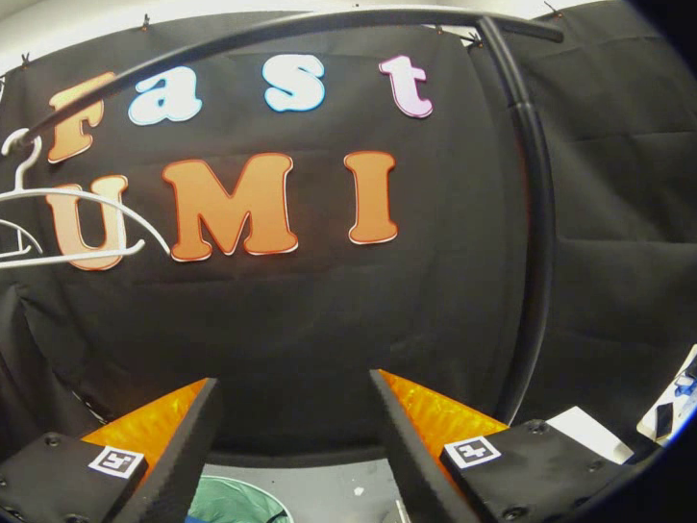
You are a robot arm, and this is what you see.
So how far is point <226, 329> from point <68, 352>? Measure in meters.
0.65 meters
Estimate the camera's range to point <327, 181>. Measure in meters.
0.89 meters
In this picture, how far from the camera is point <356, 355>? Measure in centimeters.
101 centimeters
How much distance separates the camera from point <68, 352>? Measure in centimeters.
73 centimeters
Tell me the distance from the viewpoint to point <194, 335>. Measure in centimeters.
86 centimeters
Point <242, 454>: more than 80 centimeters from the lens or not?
yes
